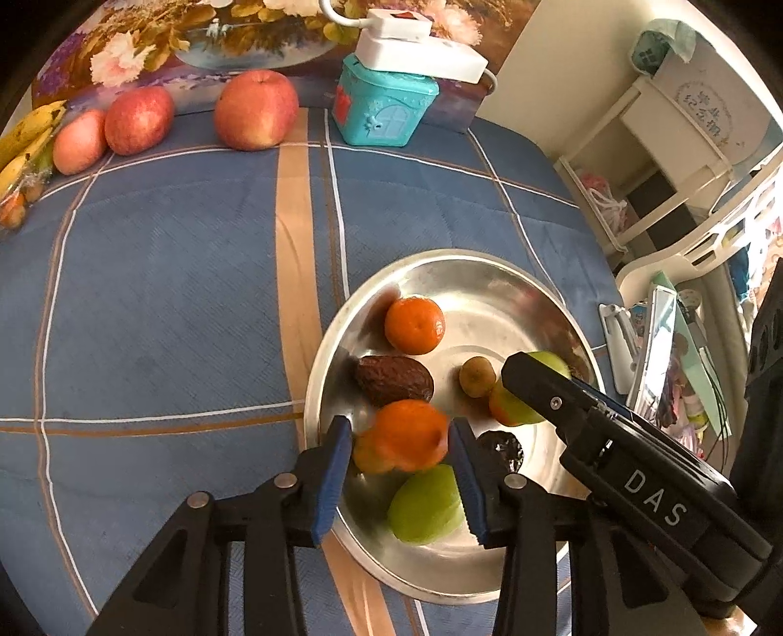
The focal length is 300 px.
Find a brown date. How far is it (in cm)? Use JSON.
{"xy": [394, 380], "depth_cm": 15.7}
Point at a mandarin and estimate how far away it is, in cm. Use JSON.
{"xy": [411, 436], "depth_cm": 11.3}
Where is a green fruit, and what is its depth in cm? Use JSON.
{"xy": [425, 504], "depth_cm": 13.6}
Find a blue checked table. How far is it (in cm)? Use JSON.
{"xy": [172, 294], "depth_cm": 14.7}
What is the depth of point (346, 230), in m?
0.20
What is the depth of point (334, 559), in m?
0.14
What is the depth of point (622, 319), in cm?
28.9
